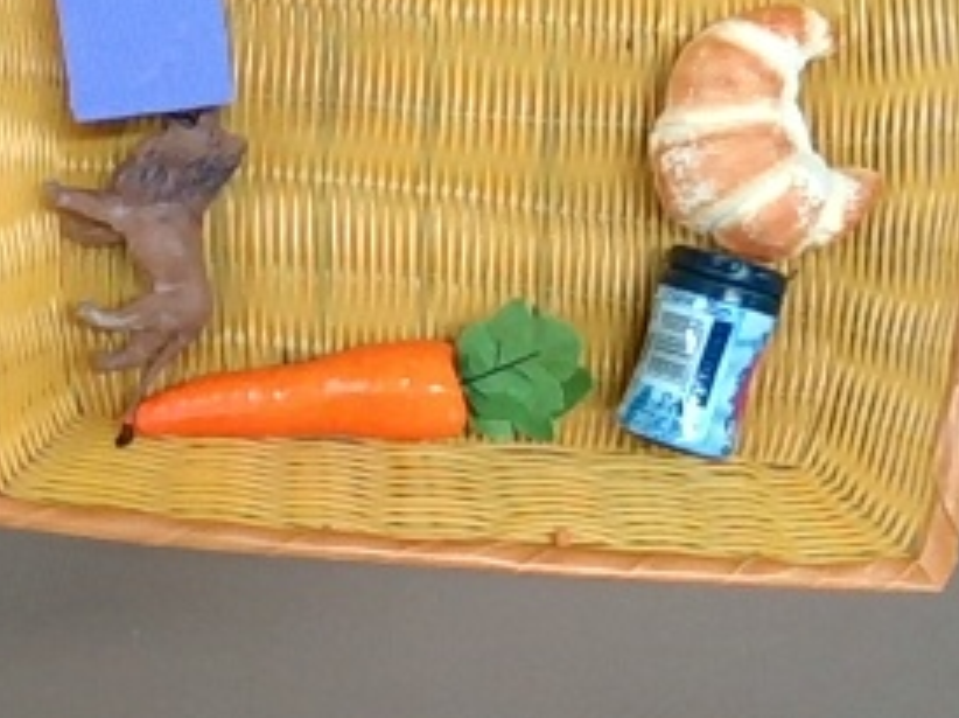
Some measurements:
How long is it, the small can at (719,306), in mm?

close to 77mm

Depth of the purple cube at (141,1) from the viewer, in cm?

That's 48.7cm.

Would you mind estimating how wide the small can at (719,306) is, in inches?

roughly 1.6in

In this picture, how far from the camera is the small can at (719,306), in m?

0.527m from the camera.

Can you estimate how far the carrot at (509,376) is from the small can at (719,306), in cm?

Best guess: 8.6cm.

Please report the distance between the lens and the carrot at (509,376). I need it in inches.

I'd estimate 21.3in.

